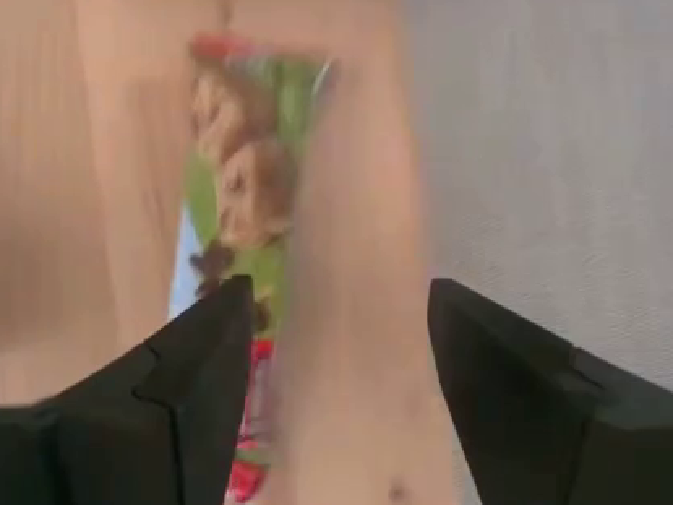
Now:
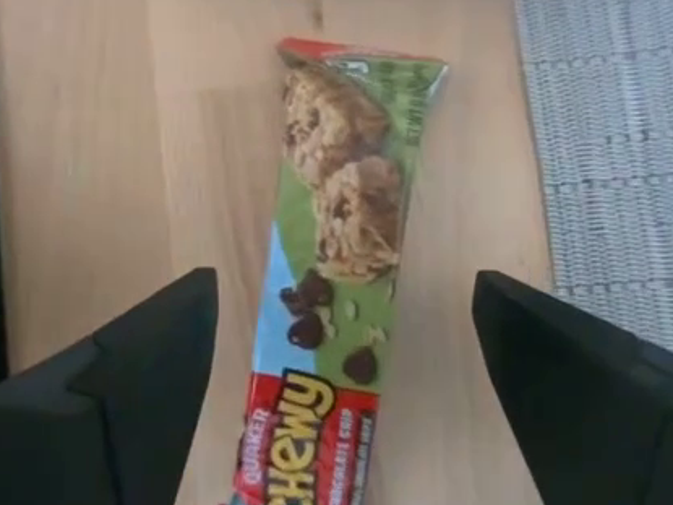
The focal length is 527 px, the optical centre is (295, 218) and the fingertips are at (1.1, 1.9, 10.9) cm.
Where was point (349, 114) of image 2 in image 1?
[245, 107]
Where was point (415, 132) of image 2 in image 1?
[301, 120]
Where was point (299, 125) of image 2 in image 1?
[203, 116]
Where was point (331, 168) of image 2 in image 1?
[229, 153]
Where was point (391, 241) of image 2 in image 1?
[282, 212]
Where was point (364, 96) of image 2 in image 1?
[258, 91]
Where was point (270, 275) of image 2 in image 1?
[181, 243]
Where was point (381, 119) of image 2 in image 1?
[272, 111]
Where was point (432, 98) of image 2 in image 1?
[316, 91]
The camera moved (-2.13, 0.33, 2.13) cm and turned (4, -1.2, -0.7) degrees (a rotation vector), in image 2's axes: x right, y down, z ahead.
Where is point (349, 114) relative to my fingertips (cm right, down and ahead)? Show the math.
Same point in image 1: (245, 107)
Lens distortion: small
Corrected for the turn = (245, 107) rotated by (-4, 1.2, 0.7) degrees = (258, 145)
Parallax in x = 258 − 349 = -91 px
Pixels from centre = 258 − 295 = -37 px
Depth = (focal length × move right − pixels from centre × move ahead) ÷ parallax = (527 × (-2.13) − (-37) × 2.13) ÷ (-91) = (-1122.51 − (-78.81)) ÷ (-91) = -1043.7 ÷ (-91) = 11.5 cm
Right of the camera = (x − centre x) × depth ÷ focal length = (349 − 295) × 11.5 ÷ 527 = 1.2 cm
Down from the camera = (y − centre y) × depth ÷ focal length = (114 − 218) × 11.5 ÷ 527 = -2.3 cm
From the fingertips = (right, down, depth) − fingertips = (1.2, -2.3, 11.5) − (1.1, 1.9, 10.9) = (0.1, -4.2, 0.6) cm
Between the fingers? no
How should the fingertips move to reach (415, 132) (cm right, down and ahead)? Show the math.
Same point in image 1: (301, 120)
Lens distortion: small
Corrected for the turn = (301, 120) rotated by (-4, 1.2, 0.7) degrees = (313, 158)
Parallax in x = 313 − 415 = -102 px
Pixels from centre = 313 − 295 = 18 px
Depth = (focal length × move right − pixels from centre × move ahead) ÷ parallax = (527 × (-2.13) − 18 × 2.13) ÷ (-102) = (-1122.51 − 38.34) ÷ (-102) = -1160.85 ÷ (-102) = 11.4 cm
Right of the camera = (x − centre x) × depth ÷ focal length = (415 − 295) × 11.4 ÷ 527 = 2.6 cm
Down from the camera = (y − centre y) × depth ÷ focal length = (132 − 218) × 11.4 ÷ 527 = -1.9 cm
From the fingertips = (right, down, depth) − fingertips = (2.6, -1.9, 11.4) − (1.1, 1.9, 10.9) = (1.5, -3.8, 0.5) cm
Between the fingers? no
